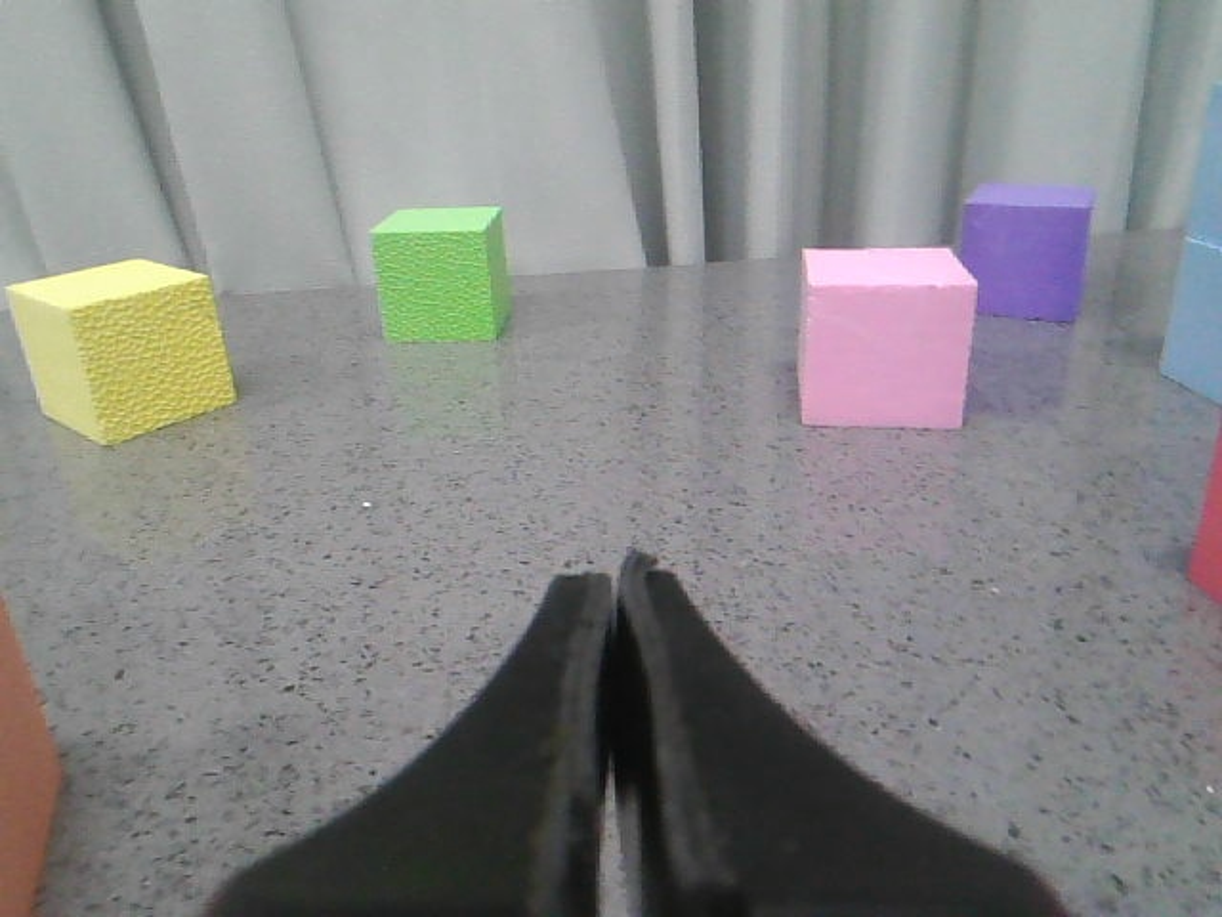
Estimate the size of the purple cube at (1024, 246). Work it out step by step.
Real size ≈ 7.0 cm
Edge pixels: (1018, 315), (1030, 186)
Apparent size = √((1030 − 1018)² + (315 − 186)²) = 130 px
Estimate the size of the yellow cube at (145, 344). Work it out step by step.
Real size ≈ 8.2 cm
Edge pixels: (31, 371), (219, 327)
Apparent size = √((219 − 31)² + (371 − 327)²) = 193 px
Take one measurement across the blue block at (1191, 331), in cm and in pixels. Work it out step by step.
Real size ≈ 6.3 cm
Edge pixels: (1191, 239), (1191, 388)
Apparent size = 388 − 239 = 149 px
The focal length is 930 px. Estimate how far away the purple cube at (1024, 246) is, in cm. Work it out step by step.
Depth = focal length × real size ÷ apparent size = 930 × 7.0 ÷ 130 = 50.1 cm
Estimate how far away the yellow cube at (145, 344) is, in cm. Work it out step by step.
Depth = focal length × real size ÷ apparent size = 930 × 8.2 ÷ 193 = 39.5 cm
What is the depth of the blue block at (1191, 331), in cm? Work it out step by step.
Depth = focal length × real size ÷ apparent size = 930 × 6.3 ÷ 149 = 39.3 cm
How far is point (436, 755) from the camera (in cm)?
7.5
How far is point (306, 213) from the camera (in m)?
0.599
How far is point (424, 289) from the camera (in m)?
0.493
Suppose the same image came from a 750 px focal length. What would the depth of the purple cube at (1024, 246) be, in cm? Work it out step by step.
Depth = focal length × real size ÷ apparent size = 750 × 7.0 ÷ 130 = 40.4 cm
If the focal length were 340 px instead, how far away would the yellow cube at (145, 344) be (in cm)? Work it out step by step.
Depth = focal length × real size ÷ apparent size = 340 × 8.2 ÷ 193 = 14.4 cm
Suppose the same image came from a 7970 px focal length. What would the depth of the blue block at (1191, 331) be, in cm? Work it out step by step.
Depth = focal length × real size ÷ apparent size = 7970 × 6.3 ÷ 149 = 337.0 cm
